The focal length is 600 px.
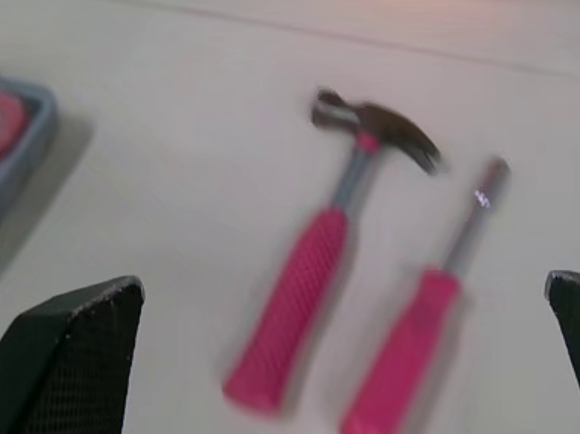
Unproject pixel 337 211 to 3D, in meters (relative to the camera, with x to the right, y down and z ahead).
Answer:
(0.023, -0.002, 0.283)

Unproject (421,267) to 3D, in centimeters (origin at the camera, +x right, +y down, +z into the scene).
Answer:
(6.0, 2.4, 27.1)

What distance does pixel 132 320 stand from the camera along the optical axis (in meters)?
0.10

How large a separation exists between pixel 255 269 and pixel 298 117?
0.10 m

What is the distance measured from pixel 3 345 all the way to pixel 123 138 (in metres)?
0.26

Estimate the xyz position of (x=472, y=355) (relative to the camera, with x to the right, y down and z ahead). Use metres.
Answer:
(0.076, 0.058, 0.243)

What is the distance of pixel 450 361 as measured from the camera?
0.24 metres

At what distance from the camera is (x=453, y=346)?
9.68 inches

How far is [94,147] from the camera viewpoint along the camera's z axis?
31.2 cm

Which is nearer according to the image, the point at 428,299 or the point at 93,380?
the point at 93,380

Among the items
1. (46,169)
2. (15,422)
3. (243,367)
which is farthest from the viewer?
(46,169)

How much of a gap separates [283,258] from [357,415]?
0.08m

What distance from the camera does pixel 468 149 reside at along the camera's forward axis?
32.2cm

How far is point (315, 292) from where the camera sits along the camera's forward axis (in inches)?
9.95

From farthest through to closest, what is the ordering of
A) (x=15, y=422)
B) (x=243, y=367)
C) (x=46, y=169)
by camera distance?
(x=46, y=169) > (x=243, y=367) > (x=15, y=422)

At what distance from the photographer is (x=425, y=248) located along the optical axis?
0.28m

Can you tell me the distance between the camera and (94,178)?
0.979ft

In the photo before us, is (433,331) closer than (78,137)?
Yes

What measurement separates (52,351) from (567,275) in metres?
0.08

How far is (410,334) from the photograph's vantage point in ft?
0.77

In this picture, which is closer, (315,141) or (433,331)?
(433,331)

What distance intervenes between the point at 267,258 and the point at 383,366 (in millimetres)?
76

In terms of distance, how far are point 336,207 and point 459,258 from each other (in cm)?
6.3
